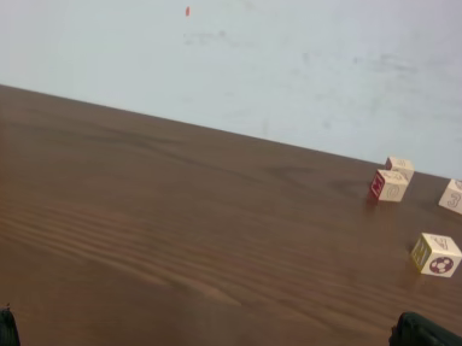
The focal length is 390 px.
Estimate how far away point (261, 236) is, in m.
0.408
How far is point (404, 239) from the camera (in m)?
0.435
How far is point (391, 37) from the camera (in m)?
0.509
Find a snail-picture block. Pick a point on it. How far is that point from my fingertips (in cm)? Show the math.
Where the fingertips would meet: pixel (201, 332), depth ~ 9.5 cm
Snail-picture block: pixel (389, 185), depth ~ 48.6 cm
Ahead = object depth - fingertip depth = 48.6 - 9.5 = 39.1 cm
Right of the fingertips ~ 22.9 cm
Down from the fingertips ~ -4.5 cm
Distance = sqrt(ahead**2 + right**2 + down**2) = sqrt(39.1**2 + 22.9**2 + (-4.5)**2) = 45.5 cm
